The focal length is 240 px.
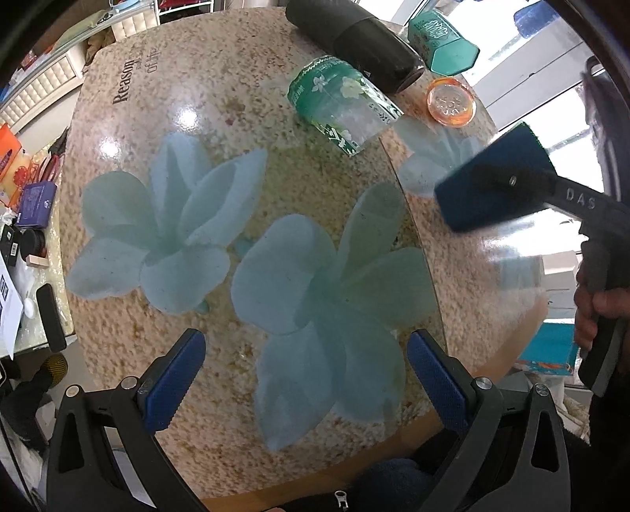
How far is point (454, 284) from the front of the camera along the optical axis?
0.723 feet

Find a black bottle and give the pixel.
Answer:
[354,43]

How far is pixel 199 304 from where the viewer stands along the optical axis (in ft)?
0.527

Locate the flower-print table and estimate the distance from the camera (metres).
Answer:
(221, 169), 0.174 metres

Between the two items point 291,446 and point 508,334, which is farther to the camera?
point 508,334

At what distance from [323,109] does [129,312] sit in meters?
0.213

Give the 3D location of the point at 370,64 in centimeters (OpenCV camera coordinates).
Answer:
(6.5, -21.3, 19.0)

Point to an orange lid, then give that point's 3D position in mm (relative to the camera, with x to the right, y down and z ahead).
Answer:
[451,102], at (171, -192, 208)

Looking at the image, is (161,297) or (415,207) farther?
(415,207)

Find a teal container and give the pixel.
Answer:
[441, 43]

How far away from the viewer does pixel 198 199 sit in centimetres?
16.8

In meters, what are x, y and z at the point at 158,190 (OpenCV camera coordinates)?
(-0.121, -0.057, 0.160)

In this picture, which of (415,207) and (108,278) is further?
(415,207)

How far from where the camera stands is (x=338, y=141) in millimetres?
178

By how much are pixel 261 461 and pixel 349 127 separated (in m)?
0.281

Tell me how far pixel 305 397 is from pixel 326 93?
233mm

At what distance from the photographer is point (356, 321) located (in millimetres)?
189

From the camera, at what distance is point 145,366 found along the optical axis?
0.467ft

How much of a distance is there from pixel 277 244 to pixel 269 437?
0.160 meters

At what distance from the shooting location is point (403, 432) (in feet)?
0.621

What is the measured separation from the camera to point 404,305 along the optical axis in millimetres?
202
